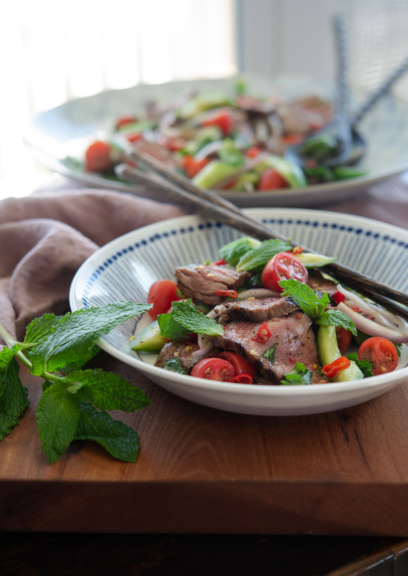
depth at the cherry tomato half at (283,271): 0.501 m
lens-to-red cherry tomato at (214,370) distance: 0.447 m
measured depth of the cucumber slice at (333,353): 0.469 m
